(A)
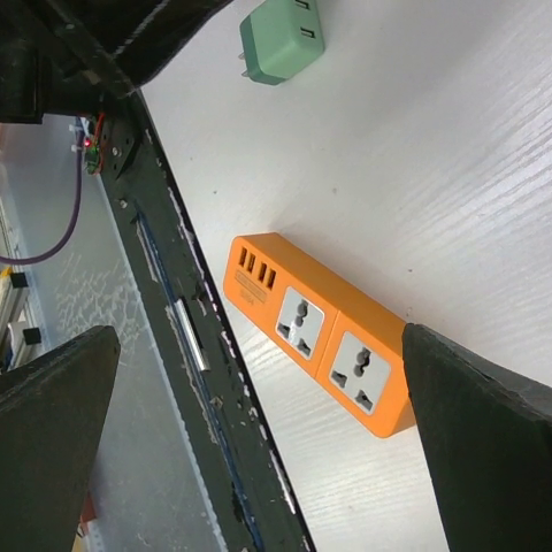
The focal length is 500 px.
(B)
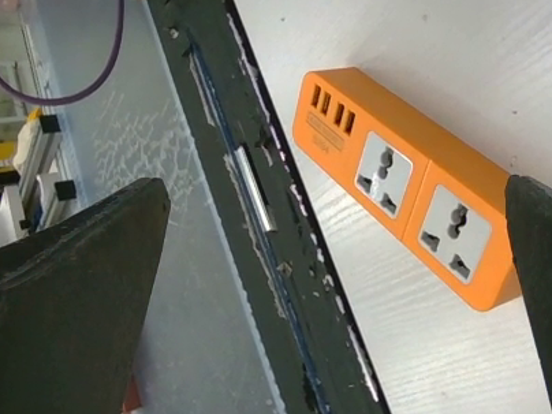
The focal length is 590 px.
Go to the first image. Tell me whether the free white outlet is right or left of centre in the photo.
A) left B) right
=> B
